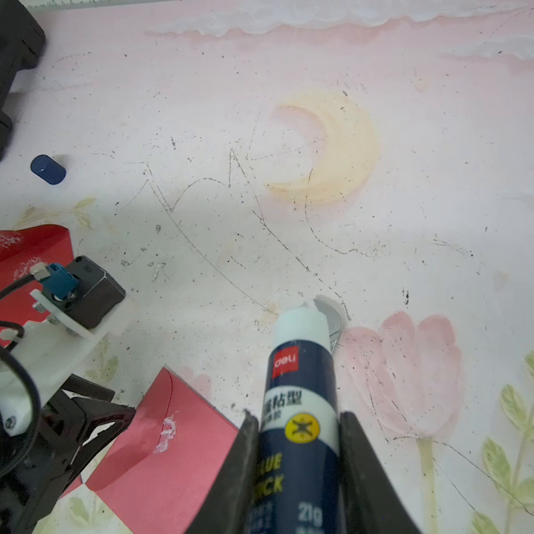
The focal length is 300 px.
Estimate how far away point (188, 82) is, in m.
0.408
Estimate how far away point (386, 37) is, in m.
0.393
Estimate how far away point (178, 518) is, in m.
0.251
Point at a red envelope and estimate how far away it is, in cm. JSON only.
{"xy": [152, 479], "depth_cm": 26.3}
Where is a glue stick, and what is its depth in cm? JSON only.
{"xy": [297, 471], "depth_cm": 7.1}
